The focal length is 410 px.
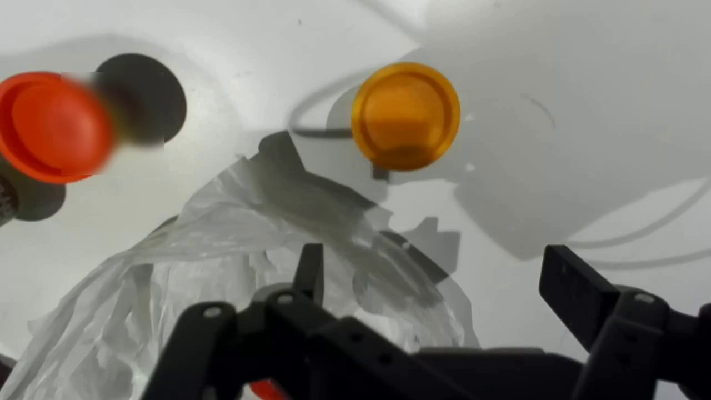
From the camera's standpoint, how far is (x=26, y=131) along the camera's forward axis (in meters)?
0.19

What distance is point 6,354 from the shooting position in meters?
0.29

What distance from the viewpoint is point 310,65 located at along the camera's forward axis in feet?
0.76

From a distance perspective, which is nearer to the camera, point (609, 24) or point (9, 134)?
point (9, 134)

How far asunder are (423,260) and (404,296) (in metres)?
0.04

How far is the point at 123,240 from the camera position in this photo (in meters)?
0.27

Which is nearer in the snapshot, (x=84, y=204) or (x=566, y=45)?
(x=566, y=45)

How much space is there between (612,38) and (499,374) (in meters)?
0.23

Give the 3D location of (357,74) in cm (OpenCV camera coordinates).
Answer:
(0.0, -7.4, 23.4)

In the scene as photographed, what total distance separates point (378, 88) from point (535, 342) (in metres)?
0.23

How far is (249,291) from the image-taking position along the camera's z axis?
0.28m

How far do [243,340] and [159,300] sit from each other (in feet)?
0.64

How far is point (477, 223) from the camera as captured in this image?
0.27m

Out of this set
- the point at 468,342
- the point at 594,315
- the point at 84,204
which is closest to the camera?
the point at 594,315

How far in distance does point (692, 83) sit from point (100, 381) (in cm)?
42.1

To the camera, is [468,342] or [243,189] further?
[468,342]

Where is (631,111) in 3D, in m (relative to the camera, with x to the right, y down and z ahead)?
(0.167, -0.056, 0.249)

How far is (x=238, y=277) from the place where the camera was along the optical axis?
0.27 meters

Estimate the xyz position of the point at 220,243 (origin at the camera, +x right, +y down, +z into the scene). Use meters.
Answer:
(-0.073, 0.022, 0.217)

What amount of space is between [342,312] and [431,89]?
13.2 centimetres

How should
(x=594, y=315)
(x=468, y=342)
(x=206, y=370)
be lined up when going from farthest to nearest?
1. (x=468, y=342)
2. (x=594, y=315)
3. (x=206, y=370)

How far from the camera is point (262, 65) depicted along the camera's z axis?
0.754 ft

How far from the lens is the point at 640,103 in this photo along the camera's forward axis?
0.811 feet
